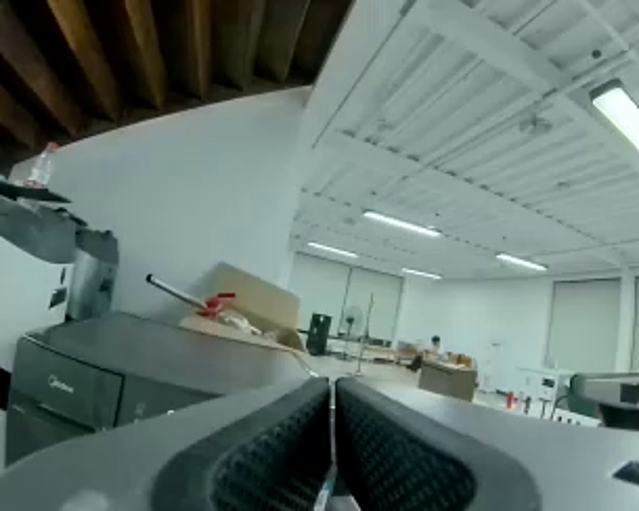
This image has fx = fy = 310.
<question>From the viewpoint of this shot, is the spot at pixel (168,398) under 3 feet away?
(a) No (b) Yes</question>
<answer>b</answer>
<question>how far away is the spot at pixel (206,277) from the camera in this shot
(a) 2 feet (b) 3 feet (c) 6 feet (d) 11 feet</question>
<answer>c</answer>
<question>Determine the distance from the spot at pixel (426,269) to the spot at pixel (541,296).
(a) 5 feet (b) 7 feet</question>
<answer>b</answer>
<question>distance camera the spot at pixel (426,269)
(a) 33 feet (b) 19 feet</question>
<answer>b</answer>
